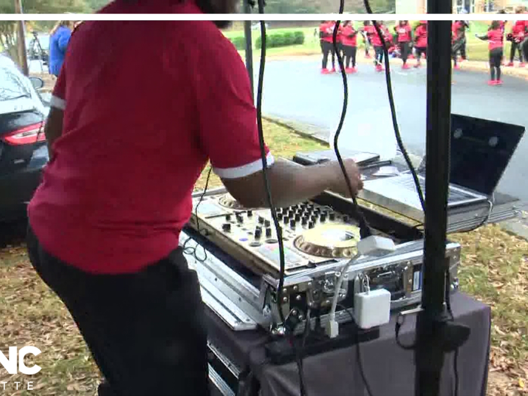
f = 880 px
1. Tell me how far into the scene the laptop keyboard at (450, 190) sits, measured from the camera. Round it. Reply in plain English.
Roughly 7 feet from the viewpoint.
